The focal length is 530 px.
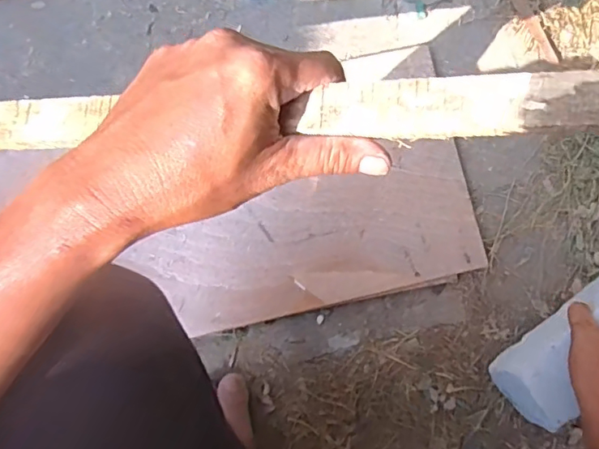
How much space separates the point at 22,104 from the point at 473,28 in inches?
21.80

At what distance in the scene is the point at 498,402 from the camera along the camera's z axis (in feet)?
2.03

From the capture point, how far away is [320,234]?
65.3cm

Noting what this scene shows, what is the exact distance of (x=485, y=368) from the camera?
62.5cm

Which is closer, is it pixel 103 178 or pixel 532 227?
pixel 103 178

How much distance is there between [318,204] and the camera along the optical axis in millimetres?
658

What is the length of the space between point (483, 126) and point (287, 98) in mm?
97

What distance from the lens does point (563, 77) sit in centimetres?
22.8

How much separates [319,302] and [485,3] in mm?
455

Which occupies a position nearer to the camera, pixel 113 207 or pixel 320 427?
pixel 113 207

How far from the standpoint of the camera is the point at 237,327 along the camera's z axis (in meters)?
0.67

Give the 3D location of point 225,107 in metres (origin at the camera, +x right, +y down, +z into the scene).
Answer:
(-0.032, -0.053, 0.242)

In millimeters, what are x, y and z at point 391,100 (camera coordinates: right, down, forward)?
(47, -63, 258)

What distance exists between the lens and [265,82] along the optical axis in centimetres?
24.4

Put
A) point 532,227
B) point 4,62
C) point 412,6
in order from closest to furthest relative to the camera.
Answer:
point 532,227 → point 412,6 → point 4,62

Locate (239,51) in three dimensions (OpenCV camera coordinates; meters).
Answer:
(-0.027, -0.081, 0.245)

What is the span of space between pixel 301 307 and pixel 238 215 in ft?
0.44

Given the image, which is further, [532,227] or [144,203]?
[532,227]

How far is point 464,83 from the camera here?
24.4 centimetres

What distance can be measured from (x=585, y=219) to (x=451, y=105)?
46.9 centimetres

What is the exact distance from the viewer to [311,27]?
710 millimetres

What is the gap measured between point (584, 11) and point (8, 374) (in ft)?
2.39

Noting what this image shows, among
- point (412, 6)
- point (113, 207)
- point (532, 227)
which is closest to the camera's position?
point (113, 207)
